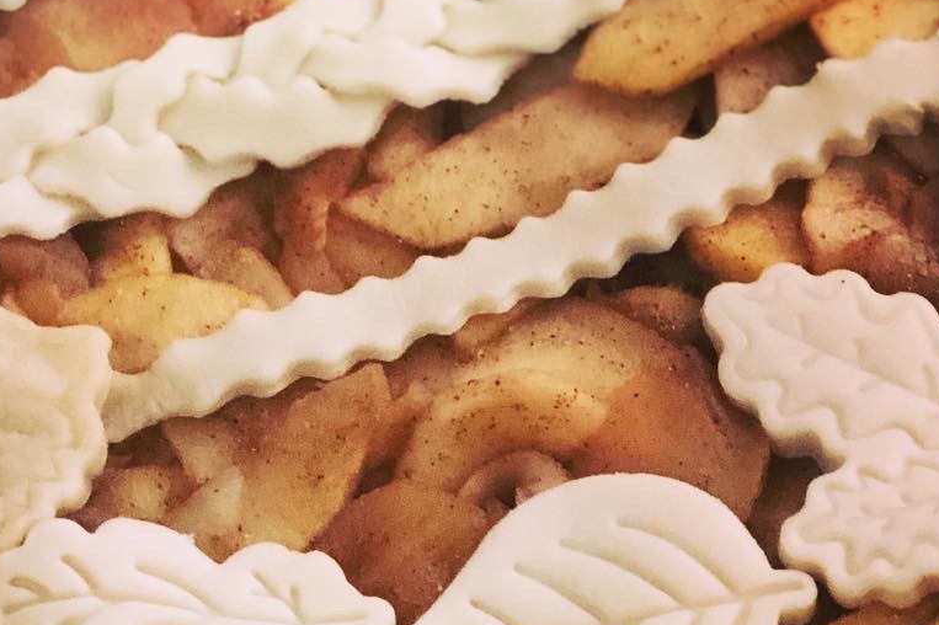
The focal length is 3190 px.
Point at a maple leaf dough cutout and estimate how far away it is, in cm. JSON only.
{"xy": [171, 621], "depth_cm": 44.7}
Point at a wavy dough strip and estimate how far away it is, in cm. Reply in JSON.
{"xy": [229, 83], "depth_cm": 49.7}
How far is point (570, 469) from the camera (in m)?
0.471
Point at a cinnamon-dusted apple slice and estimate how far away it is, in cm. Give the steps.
Position in the image: (518, 164)
Endpoints: (341, 220), (692, 101)
Span in pixels = sqrt((692 - 341)^2 + (220 - 101)^2) = 371 px
True span: about 5.8 cm
Depth = focal length * true span / span in pixels = 3190 * 5.8 / 371 = 49.9 cm
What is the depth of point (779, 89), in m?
0.492
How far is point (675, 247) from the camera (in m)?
0.492
